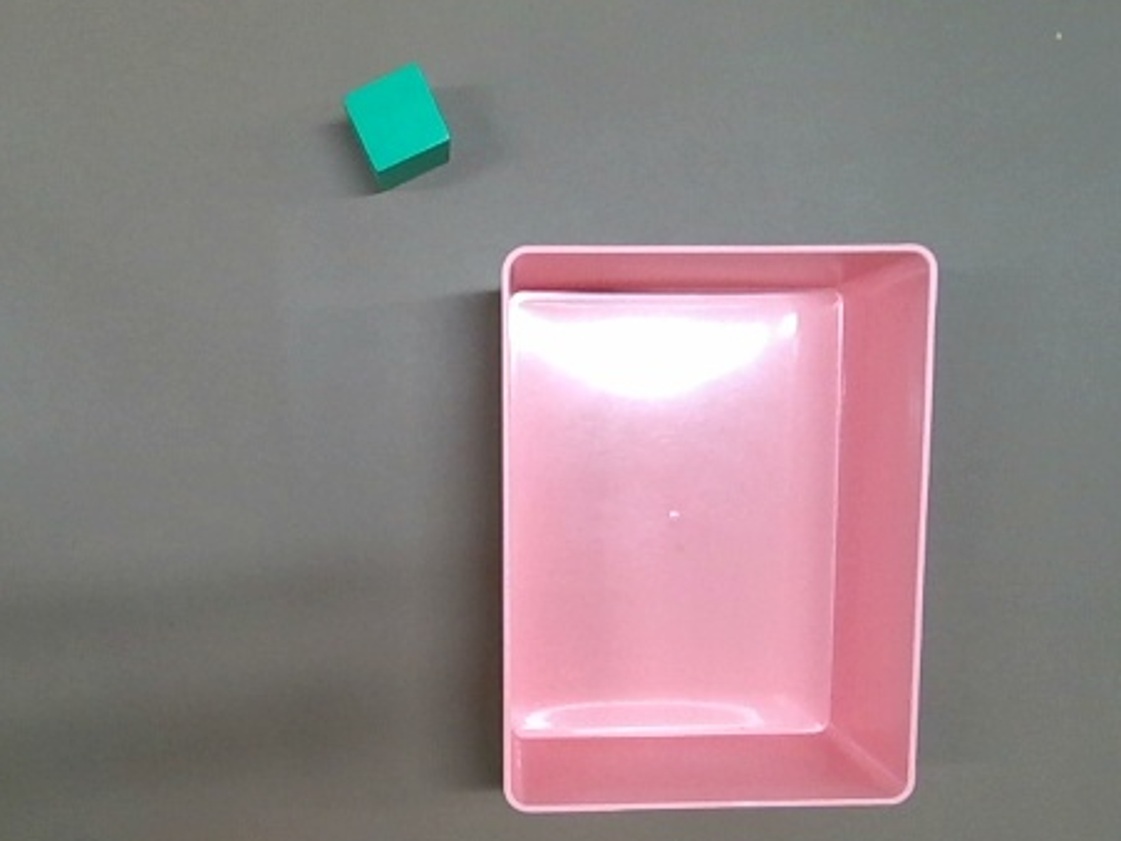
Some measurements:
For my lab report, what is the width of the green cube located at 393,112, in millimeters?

50

